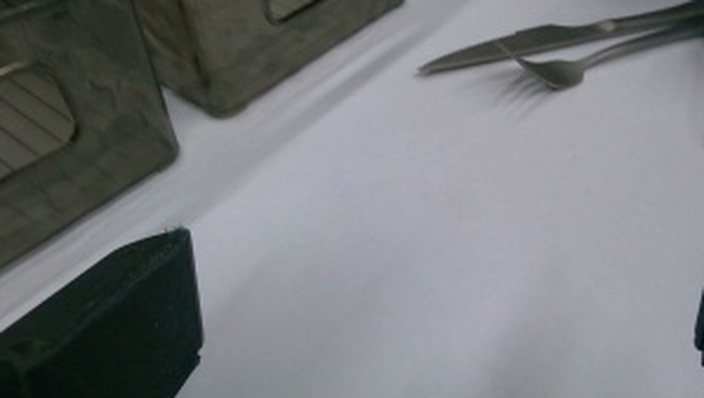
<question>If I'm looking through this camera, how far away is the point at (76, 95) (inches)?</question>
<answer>6.9 inches</answer>
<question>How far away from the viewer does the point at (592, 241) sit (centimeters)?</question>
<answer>19.1 centimeters</answer>
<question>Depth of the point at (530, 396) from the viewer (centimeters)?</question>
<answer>15.2 centimeters</answer>
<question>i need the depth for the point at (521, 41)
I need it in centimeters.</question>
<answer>28.0 centimeters</answer>
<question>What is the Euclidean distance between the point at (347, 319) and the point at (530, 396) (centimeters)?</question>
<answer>6.4 centimeters</answer>
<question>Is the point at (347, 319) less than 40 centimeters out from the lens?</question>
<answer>yes</answer>
